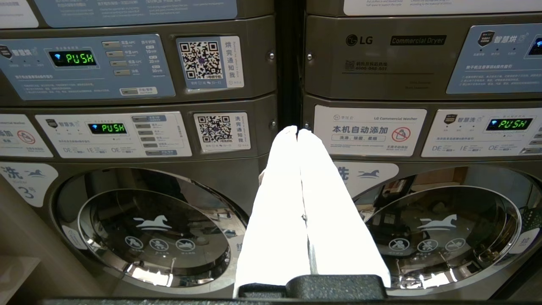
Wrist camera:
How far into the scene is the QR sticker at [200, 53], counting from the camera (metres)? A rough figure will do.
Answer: 0.45
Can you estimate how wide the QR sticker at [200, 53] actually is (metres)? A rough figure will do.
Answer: 0.06
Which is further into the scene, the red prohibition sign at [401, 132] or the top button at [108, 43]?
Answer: red prohibition sign
